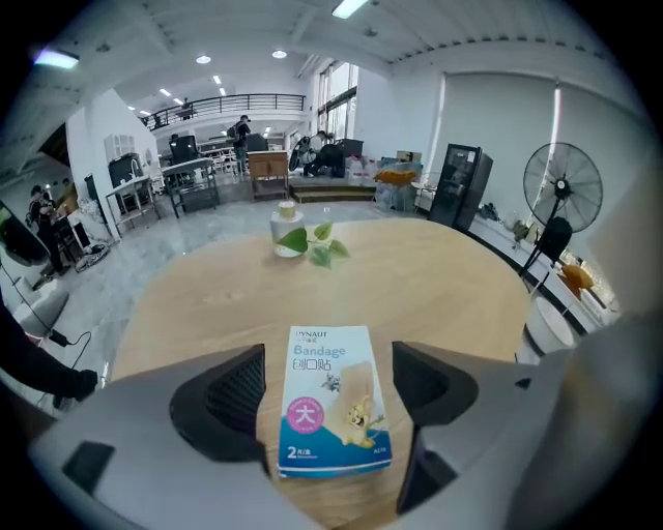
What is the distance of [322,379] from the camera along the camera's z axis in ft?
0.467

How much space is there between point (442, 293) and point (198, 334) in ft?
1.315

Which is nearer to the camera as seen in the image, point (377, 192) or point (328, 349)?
point (328, 349)

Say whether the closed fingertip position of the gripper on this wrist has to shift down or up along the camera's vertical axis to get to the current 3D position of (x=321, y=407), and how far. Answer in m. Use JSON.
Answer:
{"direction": "down", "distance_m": 0.084}

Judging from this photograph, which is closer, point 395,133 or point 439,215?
point 439,215

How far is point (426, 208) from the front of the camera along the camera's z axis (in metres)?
2.401

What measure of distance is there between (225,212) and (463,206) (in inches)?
119.40

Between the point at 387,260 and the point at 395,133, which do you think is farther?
the point at 395,133

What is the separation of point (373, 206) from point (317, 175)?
71.65 inches

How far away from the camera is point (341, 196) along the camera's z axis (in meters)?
2.573

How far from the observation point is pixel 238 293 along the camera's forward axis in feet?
0.743

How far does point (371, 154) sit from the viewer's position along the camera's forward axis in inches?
125.23

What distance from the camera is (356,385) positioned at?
0.139m

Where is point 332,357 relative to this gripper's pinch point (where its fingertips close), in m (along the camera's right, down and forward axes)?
(-0.006, 0.051, 0.053)

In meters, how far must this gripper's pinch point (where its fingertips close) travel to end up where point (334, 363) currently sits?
0.073

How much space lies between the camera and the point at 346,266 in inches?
11.68

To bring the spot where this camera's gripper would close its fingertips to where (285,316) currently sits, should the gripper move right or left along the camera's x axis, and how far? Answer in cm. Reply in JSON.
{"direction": "left", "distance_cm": 6.9}

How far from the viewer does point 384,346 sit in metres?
0.176

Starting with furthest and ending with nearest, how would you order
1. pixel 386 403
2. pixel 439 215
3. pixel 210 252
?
pixel 439 215 > pixel 210 252 > pixel 386 403

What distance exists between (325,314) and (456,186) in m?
1.946

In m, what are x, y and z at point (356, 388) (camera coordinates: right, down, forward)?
(0.028, 0.128, 0.136)

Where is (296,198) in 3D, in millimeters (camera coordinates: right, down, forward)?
(-547, -1119, 2395)

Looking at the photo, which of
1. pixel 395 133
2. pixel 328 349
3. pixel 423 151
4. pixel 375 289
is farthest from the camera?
pixel 395 133

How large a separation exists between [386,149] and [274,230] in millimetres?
3731

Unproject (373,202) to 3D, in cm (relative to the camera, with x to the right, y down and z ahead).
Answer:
(81.3, -121.2, 275.6)

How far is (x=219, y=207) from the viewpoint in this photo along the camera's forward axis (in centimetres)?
219.1

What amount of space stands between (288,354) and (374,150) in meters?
4.186
